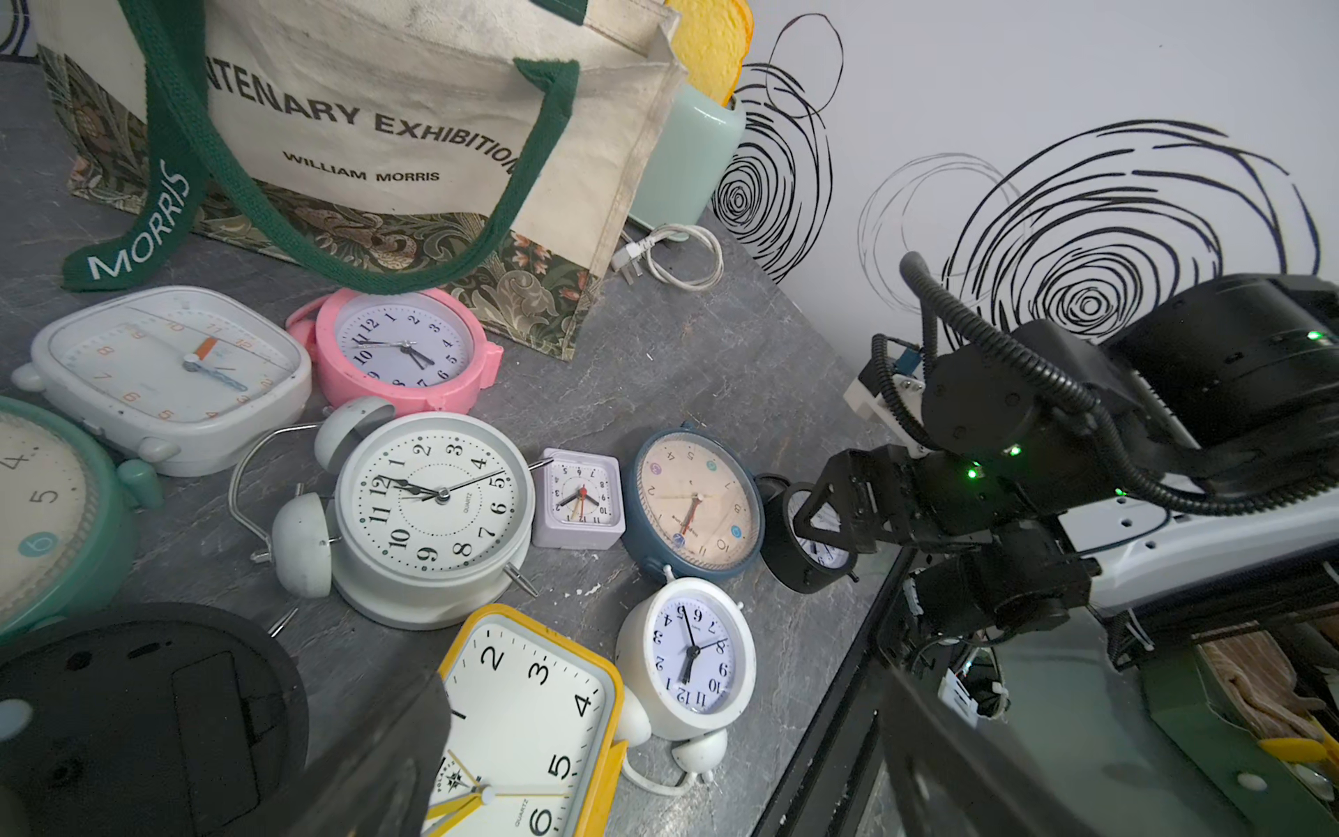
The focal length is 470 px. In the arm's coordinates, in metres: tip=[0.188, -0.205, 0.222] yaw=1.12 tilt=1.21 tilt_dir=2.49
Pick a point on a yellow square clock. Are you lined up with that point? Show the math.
Yellow square clock: at (529, 723)
Spot straight below the gripper: (479, 776)
Gap right in the image ≈ 0.021 m
Gap up in the image ≈ 0.021 m
Image right, in the arm's axes = (cos(yaw), sin(yaw)) = (cos(1.12), sin(1.12)) = (0.436, 0.900)
Image up, in the arm's axes = (-sin(yaw), cos(yaw)) = (-0.900, 0.436)
Move = gap right × image right + gap up × image up = 0.021 × (0.436, 0.900) + 0.021 × (-0.900, 0.436) = (-0.010, 0.028) m
New position = tip + move = (0.188, -0.205) + (-0.010, 0.028) = (0.178, -0.177) m
Length of the move = √((-0.010)² + 0.028²) = 0.030 m
Lined up (within 0.02 m)? 0.030 ≥ 0.02, so no
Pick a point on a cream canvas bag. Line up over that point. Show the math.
Cream canvas bag: at (404, 123)
Spot straight below the gripper: (479, 776)
Gap right in the image ≈ -0.129 m
Gap up in the image ≈ 0.261 m
Image right, in the arm's axes = (cos(yaw), sin(yaw)) = (cos(1.12), sin(1.12)) = (0.436, 0.900)
Image up, in the arm's axes = (-sin(yaw), cos(yaw)) = (-0.900, 0.436)
Move = gap right × image right + gap up × image up = -0.129 × (0.436, 0.900) + 0.261 × (-0.900, 0.436) = (-0.291, -0.002) m
New position = tip + move = (0.188, -0.205) + (-0.291, -0.002) = (-0.103, -0.207) m
Length of the move = √((-0.291)² + (-0.002)²) = 0.291 m
Lined up before the move (within 0.02 m)? 0.291 ≥ 0.02, so no
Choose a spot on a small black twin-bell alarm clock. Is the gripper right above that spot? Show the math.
Small black twin-bell alarm clock: at (805, 544)
Spot straight below the gripper: (479, 776)
Gap right in the image ≈ 0.228 m
Gap up in the image ≈ 0.157 m
Image right, in the arm's axes = (cos(yaw), sin(yaw)) = (cos(1.12), sin(1.12)) = (0.436, 0.900)
Image up, in the arm's axes = (-sin(yaw), cos(yaw)) = (-0.900, 0.436)
Move = gap right × image right + gap up × image up = 0.228 × (0.436, 0.900) + 0.157 × (-0.900, 0.436) = (-0.042, 0.274) m
New position = tip + move = (0.188, -0.205) + (-0.042, 0.274) = (0.146, 0.069) m
Length of the move = √((-0.042)² + 0.274²) = 0.277 m
Lined up (within 0.02 m)? 0.277 ≥ 0.02, so no
